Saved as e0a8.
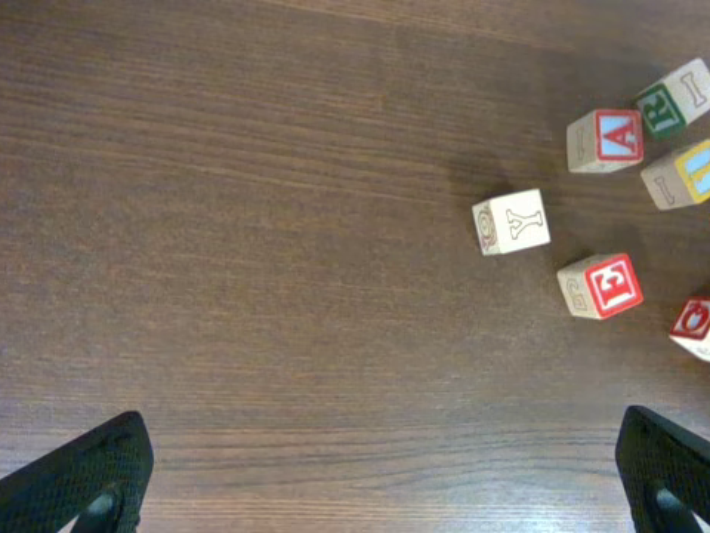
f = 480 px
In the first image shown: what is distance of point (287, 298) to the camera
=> roughly 27.5 cm
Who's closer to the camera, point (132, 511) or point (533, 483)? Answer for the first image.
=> point (132, 511)
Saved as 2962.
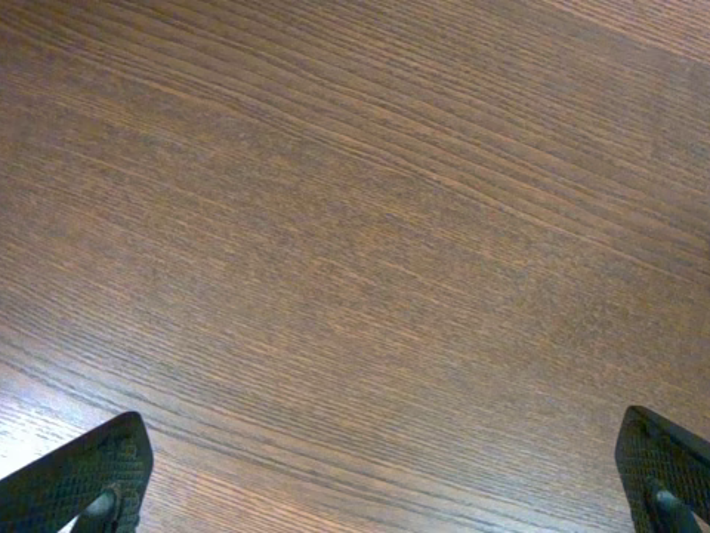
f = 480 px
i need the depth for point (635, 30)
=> roughly 23.0 cm
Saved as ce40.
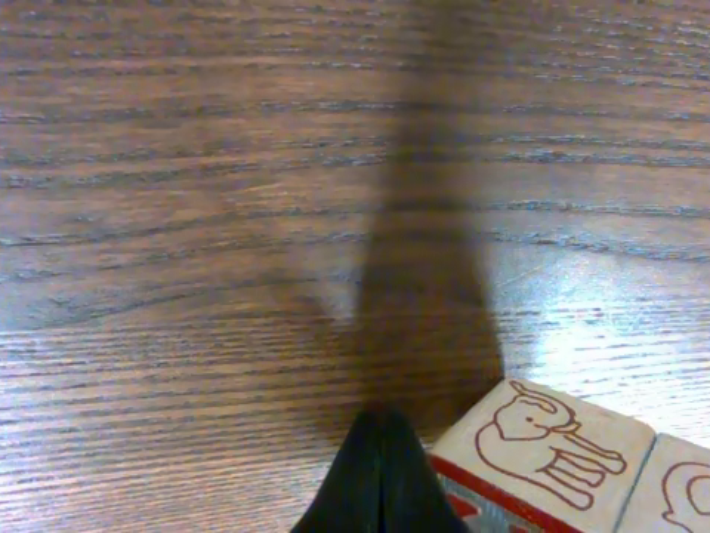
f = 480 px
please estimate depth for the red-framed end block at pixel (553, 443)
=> roughly 8.1 cm
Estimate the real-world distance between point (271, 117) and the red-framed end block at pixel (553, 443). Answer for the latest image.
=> roughly 7.2 cm
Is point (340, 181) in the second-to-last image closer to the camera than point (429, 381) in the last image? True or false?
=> false
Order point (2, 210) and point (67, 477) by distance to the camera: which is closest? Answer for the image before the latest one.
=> point (67, 477)
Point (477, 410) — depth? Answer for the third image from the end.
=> roughly 28.2 cm
